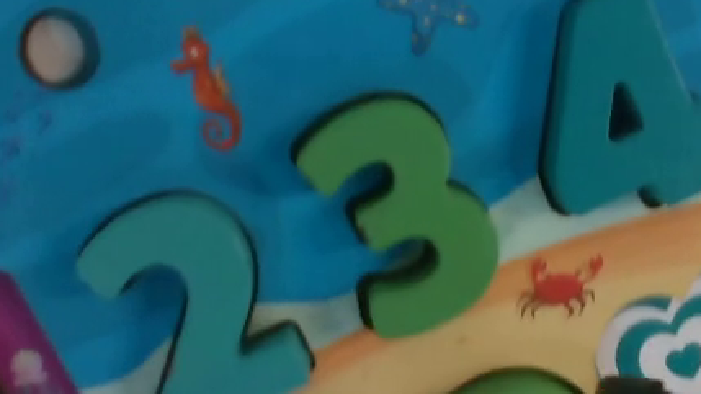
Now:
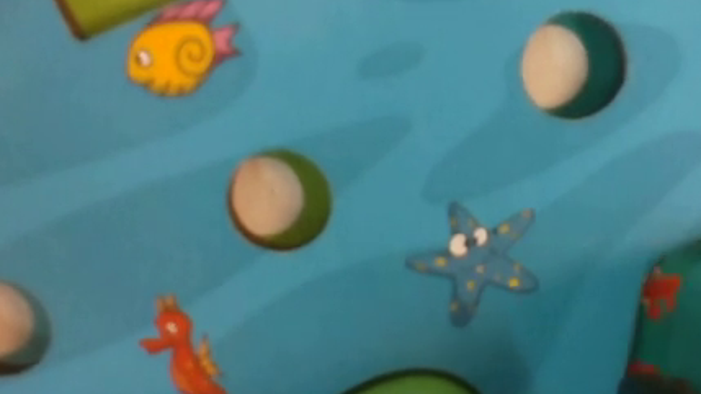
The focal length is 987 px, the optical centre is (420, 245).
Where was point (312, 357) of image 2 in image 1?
[303, 79]
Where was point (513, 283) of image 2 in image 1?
[460, 19]
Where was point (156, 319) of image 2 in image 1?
[182, 46]
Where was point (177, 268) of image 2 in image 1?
[197, 3]
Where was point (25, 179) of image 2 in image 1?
out of view
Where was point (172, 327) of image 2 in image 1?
[194, 52]
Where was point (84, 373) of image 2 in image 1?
[124, 89]
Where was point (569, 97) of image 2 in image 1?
out of view
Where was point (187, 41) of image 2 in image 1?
out of view
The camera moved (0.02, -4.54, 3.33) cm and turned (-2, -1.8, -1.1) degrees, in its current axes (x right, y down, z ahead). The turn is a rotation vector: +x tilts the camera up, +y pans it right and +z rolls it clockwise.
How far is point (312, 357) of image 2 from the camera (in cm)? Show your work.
Same point in image 1: (303, 79)
Lens distortion: small
Without the rotation = (303, 79) rotated by (2, 1.8, 1.1) degrees = (337, 42)
Disparity in y = 42 − 357 = -315 px
Pixels from centre = 42 − 245 = -203 px
Depth = (focal length × move down − pixels from centre × move ahead) / disparity = (987 × (-4.54) − (-203) × 3.33) / (-315) = (-4480.98 − (-675.99)) / (-315) = -3804.99 / (-315) = 12.1 cm
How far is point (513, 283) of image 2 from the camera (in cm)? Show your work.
Same point in image 1: (460, 19)
Lens distortion: small
Without the rotation = (460, 19) rotated by (2, 1.8, 1.1) degrees = (496, -17)
Disparity in y = -17 − 283 = -300 px
Pixels from centre = -17 − 245 = -262 px
Depth = (focal length × move down − pixels from centre × move ahead) / disparity = (987 × (-4.54) − (-262) × 3.33) / (-300) = (-4480.98 − (-872.46)) / (-300) = -3608.52 / (-300) = 12.0 cm
